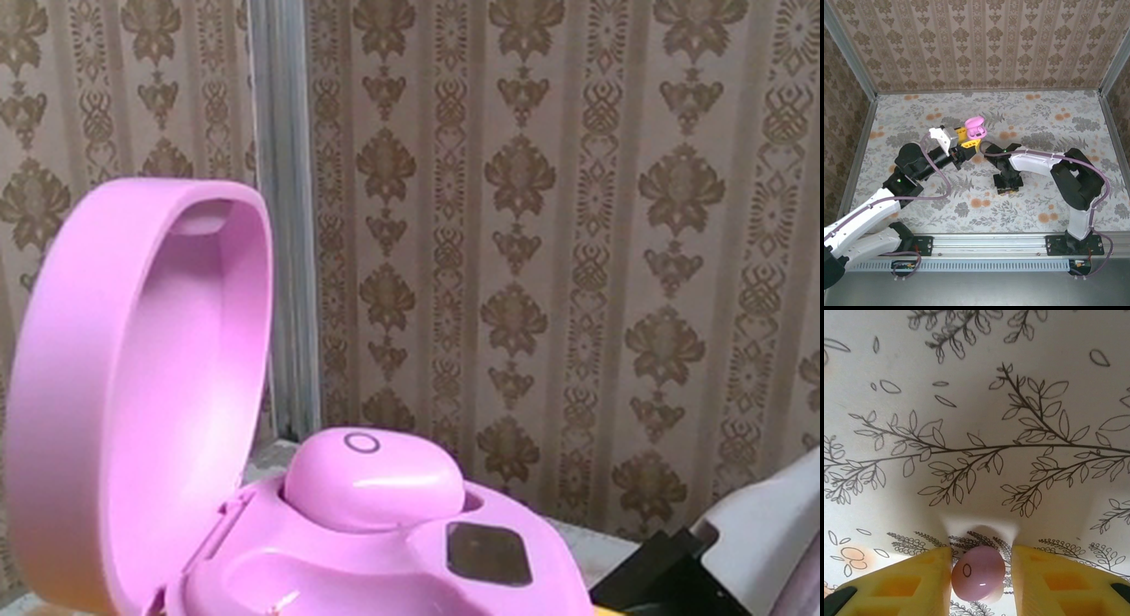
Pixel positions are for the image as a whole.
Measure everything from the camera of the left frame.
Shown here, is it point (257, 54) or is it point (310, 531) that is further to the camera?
point (257, 54)

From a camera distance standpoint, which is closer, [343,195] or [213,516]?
[213,516]

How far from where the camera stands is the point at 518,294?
0.806 meters

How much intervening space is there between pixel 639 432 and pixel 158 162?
49.8cm

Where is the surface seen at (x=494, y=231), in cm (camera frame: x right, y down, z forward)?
(7.7, -7.0, 80.2)

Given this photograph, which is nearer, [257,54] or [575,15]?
[575,15]

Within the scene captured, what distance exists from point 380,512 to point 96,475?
3.9 cm

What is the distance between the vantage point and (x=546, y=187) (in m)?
0.765

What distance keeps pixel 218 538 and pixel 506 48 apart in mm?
718

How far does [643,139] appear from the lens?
71.2cm

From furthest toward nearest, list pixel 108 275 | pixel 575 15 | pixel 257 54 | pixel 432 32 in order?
pixel 257 54 → pixel 432 32 → pixel 575 15 → pixel 108 275

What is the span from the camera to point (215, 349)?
0.106 m

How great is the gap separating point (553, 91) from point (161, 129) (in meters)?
0.347

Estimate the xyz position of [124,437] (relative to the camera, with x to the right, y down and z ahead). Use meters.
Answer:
(-0.029, 0.013, 0.084)

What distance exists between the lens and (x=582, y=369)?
2.598 feet

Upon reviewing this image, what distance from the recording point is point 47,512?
0.197 feet

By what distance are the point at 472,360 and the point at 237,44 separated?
384 mm

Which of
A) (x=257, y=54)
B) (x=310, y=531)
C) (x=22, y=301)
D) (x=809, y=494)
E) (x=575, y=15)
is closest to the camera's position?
(x=310, y=531)

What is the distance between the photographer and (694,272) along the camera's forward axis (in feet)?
2.353

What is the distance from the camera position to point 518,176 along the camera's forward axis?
777 mm

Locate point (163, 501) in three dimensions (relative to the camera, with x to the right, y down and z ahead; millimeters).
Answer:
(-26, 21, 89)

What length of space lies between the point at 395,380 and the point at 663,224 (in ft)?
1.075

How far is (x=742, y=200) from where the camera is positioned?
685mm
